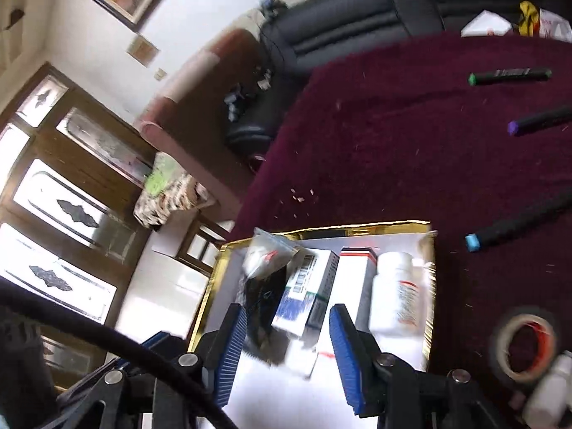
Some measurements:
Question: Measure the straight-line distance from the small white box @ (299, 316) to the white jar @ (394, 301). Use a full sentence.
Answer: The estimated distance from the white jar @ (394, 301) to the small white box @ (299, 316) is 7.8 cm.

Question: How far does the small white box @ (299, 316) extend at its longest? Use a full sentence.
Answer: End to end, the small white box @ (299, 316) spans about 7.8 cm.

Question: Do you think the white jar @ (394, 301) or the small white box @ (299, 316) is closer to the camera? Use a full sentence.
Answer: Comparing the white jar @ (394, 301) and the small white box @ (299, 316), the smaller distance from the camera belongs to the white jar.

